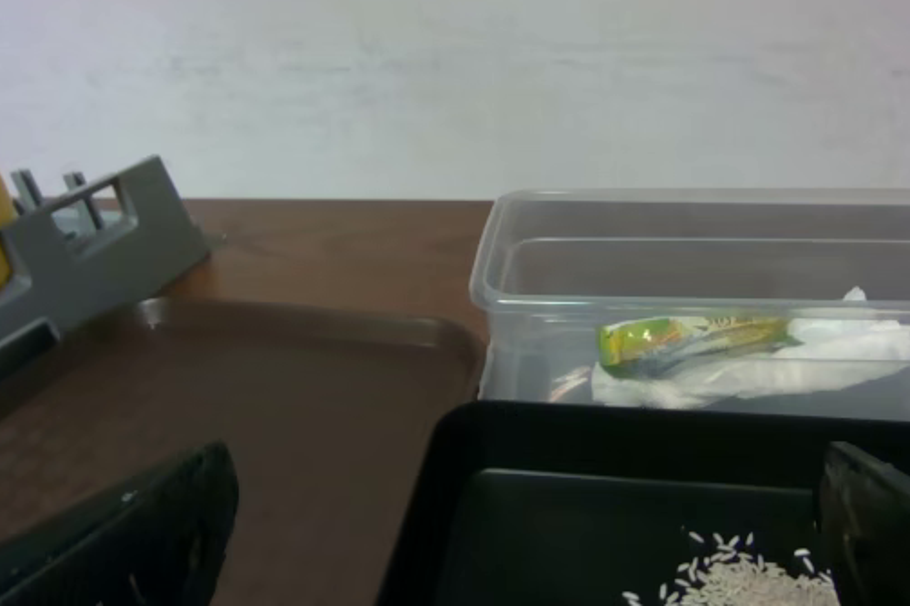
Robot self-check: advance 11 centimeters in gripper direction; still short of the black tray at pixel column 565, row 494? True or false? true
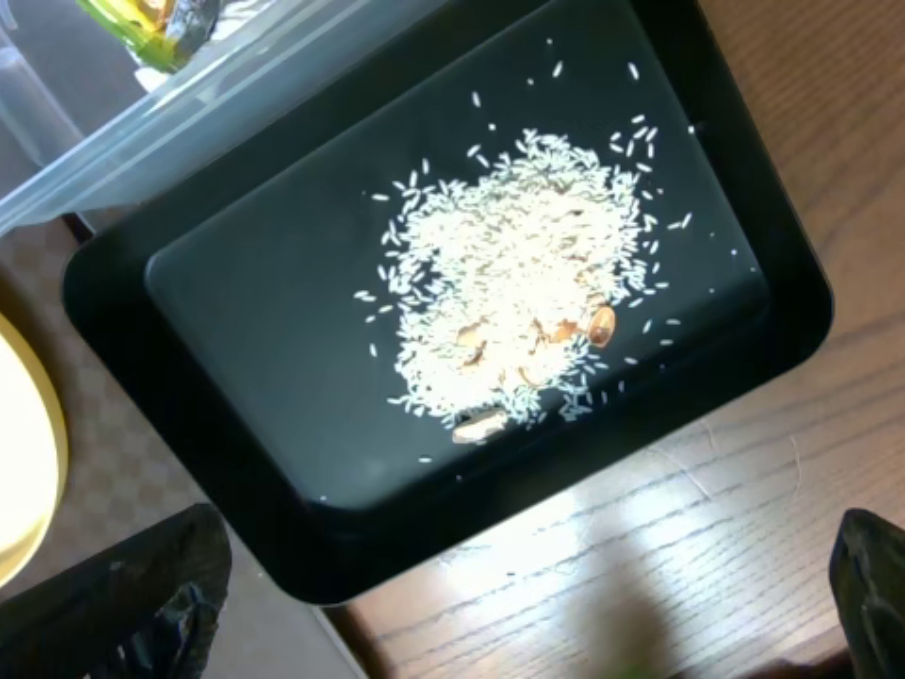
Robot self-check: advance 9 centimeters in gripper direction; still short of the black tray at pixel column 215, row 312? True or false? true
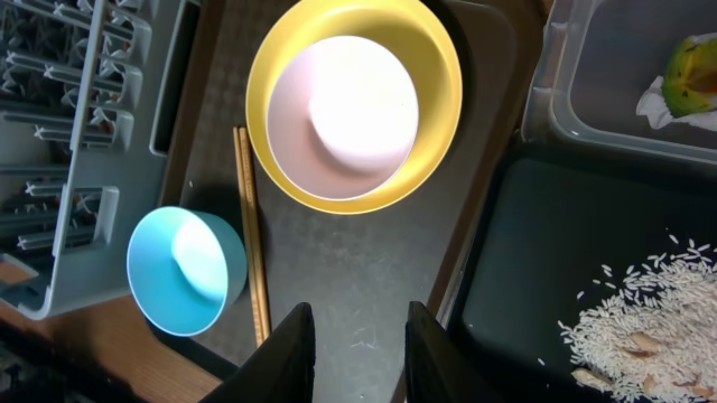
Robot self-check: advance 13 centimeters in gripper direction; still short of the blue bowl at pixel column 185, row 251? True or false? true
